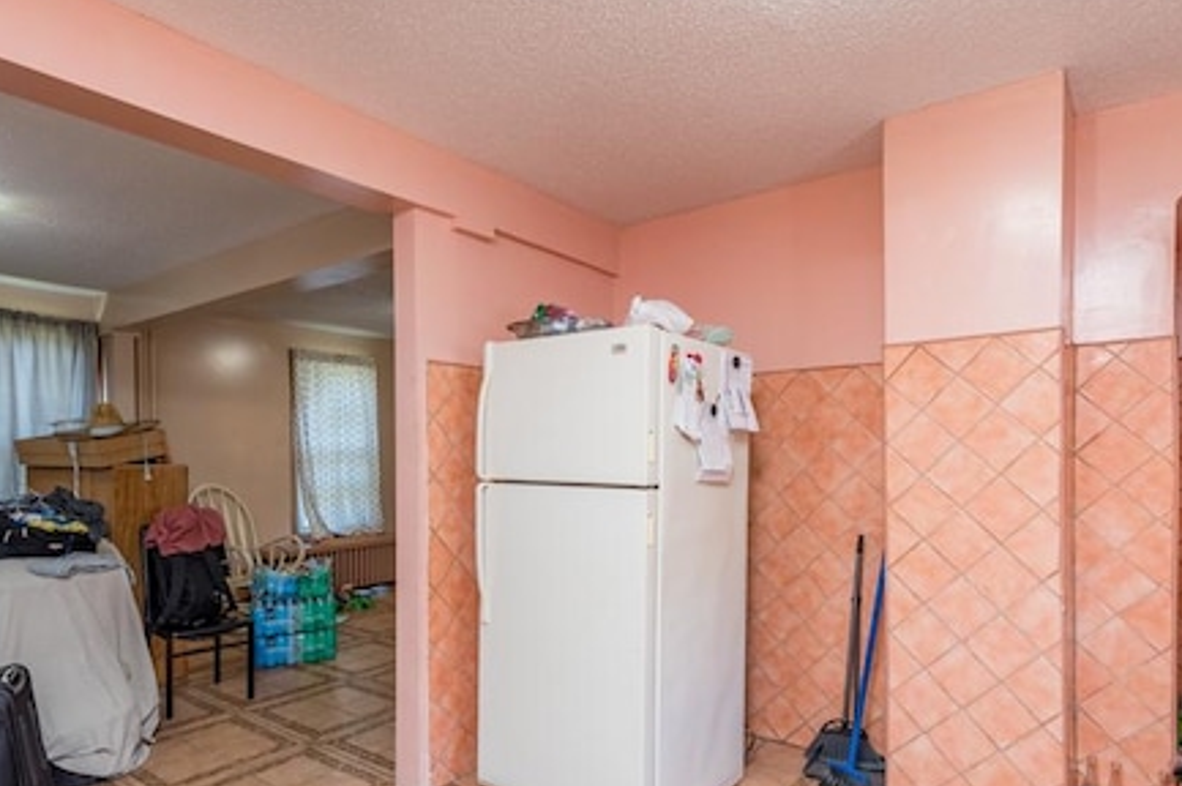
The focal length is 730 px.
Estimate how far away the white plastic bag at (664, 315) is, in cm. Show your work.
Opposite edges: (628, 308), (695, 322)
Physical span ≈ 22.8 cm
Span in the image = √((695 - 628)² + (322 - 308)²) = 68 px
Distance from the camera = focal length · physical span / span in the image = 730 · 22.8 / 68 = 244.8 cm
